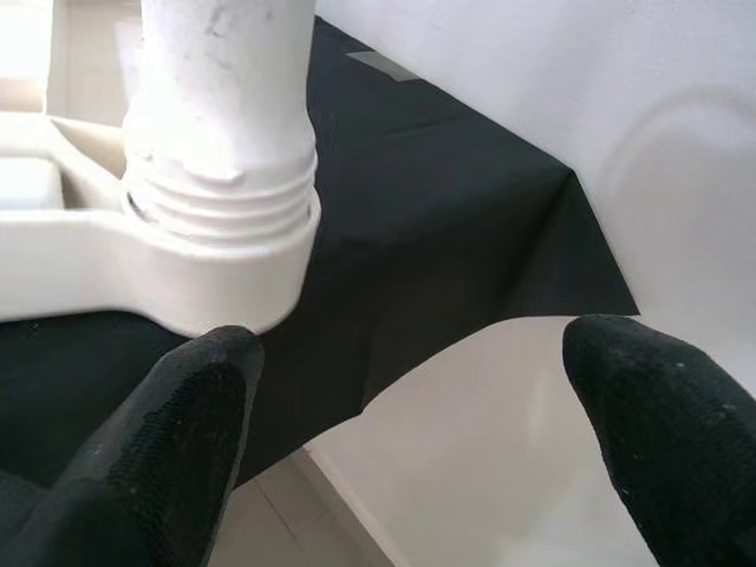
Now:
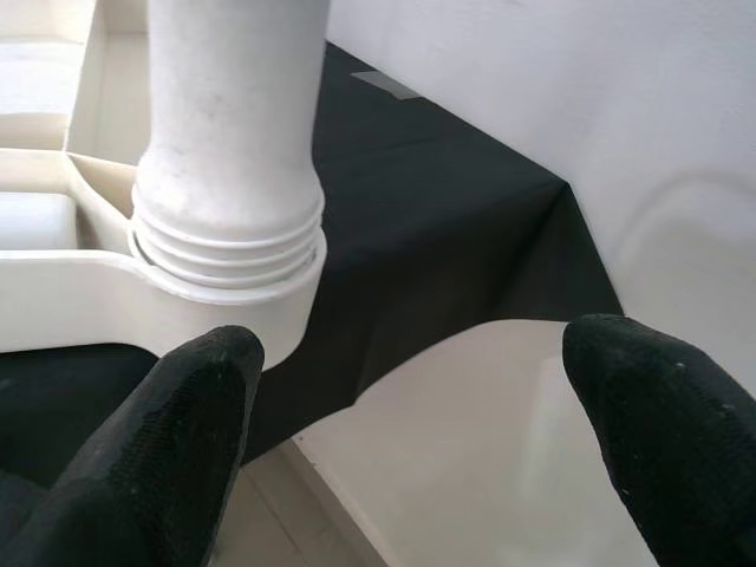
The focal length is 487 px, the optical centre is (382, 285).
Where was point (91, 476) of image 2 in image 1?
on the gripper
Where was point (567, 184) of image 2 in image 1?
[572, 172]
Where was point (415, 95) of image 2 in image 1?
[413, 76]
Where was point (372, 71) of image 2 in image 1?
[368, 51]
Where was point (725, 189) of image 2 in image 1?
[746, 177]
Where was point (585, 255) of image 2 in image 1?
[592, 247]
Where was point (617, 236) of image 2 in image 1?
[626, 227]
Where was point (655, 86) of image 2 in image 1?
[670, 64]
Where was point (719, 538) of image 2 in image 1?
on the gripper
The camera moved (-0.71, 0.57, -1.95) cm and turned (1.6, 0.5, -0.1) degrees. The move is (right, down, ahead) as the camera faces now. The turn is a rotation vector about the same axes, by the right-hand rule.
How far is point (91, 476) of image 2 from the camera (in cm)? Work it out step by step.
Same point in image 1: it moves with the camera, so can't triangulate
Estimated depth ≈ 5.8 cm
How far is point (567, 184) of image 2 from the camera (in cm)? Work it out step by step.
Same point in image 1: (572, 172)
Lens distortion: small
Corrected for the turn = (572, 172) rotated by (-1.6, -0.5, 0.1) degrees = (566, 187)
Disparity in y = 187 - 184 = 3 px, too small to triangulate
Estimated depth ≈ 36.3 cm
